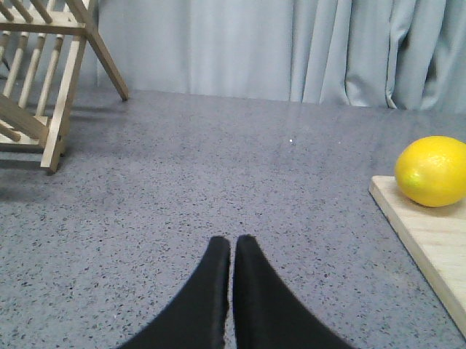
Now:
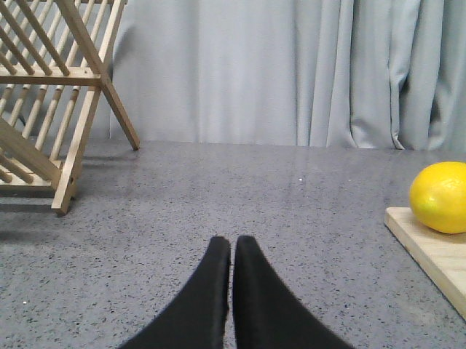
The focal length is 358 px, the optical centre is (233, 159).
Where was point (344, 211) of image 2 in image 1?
[331, 177]
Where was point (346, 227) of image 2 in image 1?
[332, 194]
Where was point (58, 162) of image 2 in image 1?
[45, 119]
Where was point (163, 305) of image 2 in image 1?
[153, 271]
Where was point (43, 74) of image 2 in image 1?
[23, 21]
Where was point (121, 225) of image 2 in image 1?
[112, 185]
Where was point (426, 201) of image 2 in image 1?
[411, 176]
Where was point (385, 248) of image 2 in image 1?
[367, 217]
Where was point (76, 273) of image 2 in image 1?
[68, 237]
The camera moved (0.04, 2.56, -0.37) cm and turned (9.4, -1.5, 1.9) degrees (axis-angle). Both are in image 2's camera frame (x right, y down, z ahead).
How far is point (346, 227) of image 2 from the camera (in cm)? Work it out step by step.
Same point in image 1: (332, 194)
Lens distortion: small
Without the rotation = (332, 194) rotated by (-9.4, 1.5, -1.9) degrees = (347, 252)
Disparity in y = 252 - 227 = 25 px
Pixels from centre = 252 - 159 = 93 px
Depth = (focal length × move down - pixels from centre × move ahead) / disparity = (358 × 2.56 - 93 × (-0.37)) / 25 = (916.48 - (-34.41)) / 25 = 950.89 / 25 = 38.0 cm
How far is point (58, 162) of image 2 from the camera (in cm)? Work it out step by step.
Same point in image 1: (45, 119)
Lens distortion: small
Without the rotation = (45, 119) rotated by (-9.4, 1.5, -1.9) degrees = (57, 184)
Disparity in y = 184 - 162 = 22 px
Pixels from centre = 184 - 159 = 25 px
Depth = (focal length × move down - pixels from centre × move ahead) / disparity = (358 × 2.56 - 25 × (-0.37)) / 22 = (916.48 - (-9.25)) / 22 = 925.73 / 22 = 42.1 cm
